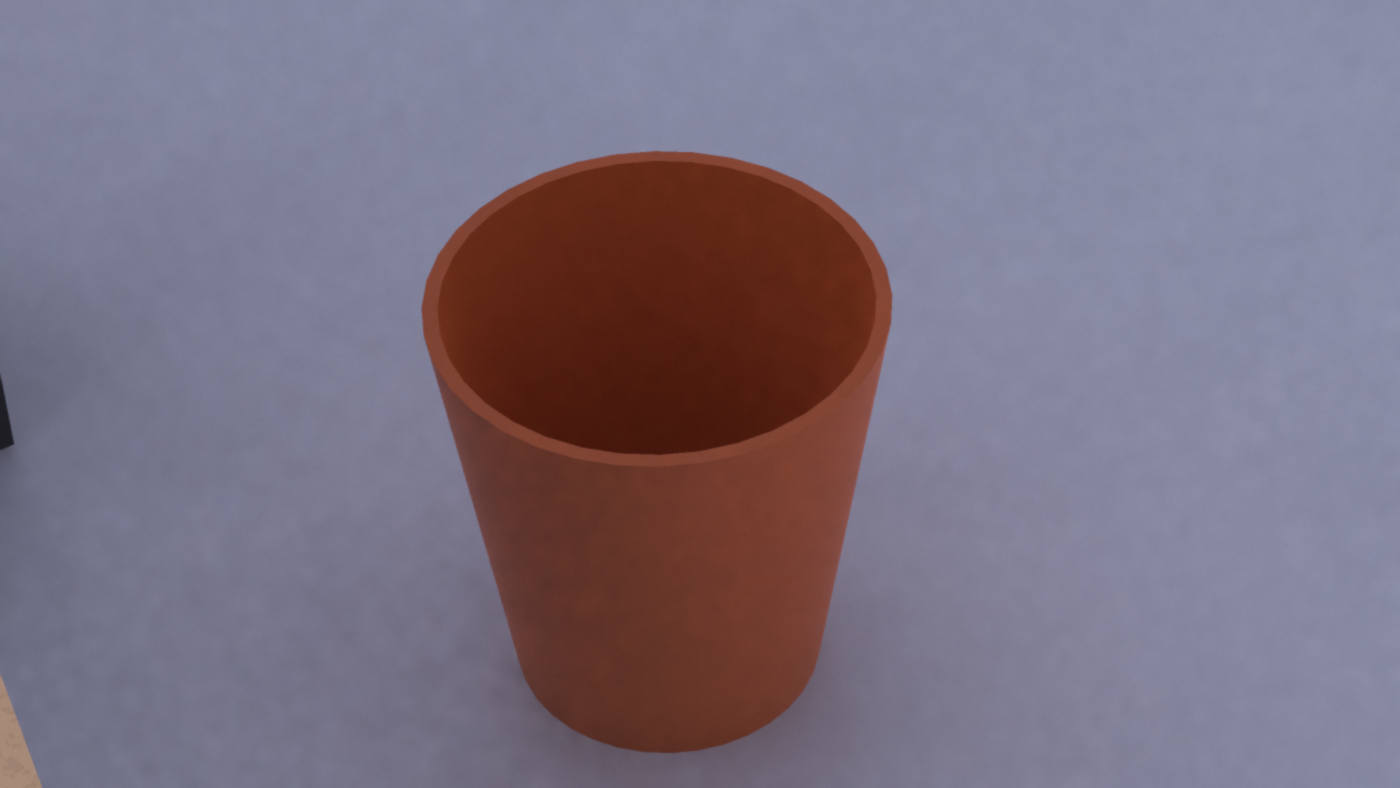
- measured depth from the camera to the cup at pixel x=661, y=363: 0.774 m
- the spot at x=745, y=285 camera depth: 0.758 m
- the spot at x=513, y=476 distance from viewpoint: 0.702 m
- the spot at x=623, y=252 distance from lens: 0.758 m
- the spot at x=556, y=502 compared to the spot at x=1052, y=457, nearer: The spot at x=556, y=502
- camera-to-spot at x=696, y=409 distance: 0.780 m
